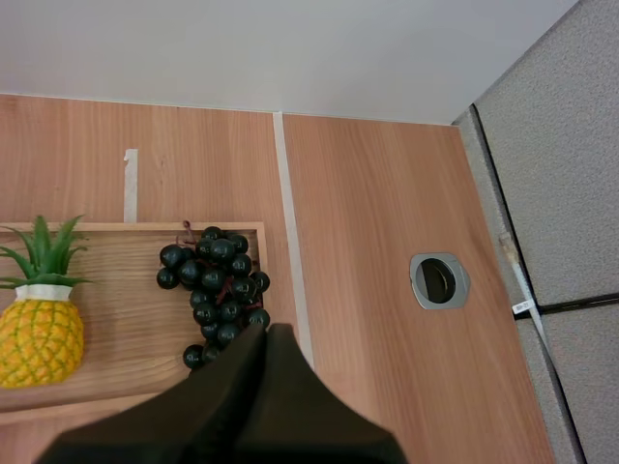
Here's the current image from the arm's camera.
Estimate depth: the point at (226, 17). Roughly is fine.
About 329 mm
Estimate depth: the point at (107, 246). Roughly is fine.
About 352 mm
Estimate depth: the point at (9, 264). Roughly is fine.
About 325 mm
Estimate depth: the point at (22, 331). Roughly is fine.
About 263 mm
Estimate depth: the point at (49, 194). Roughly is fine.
About 361 mm
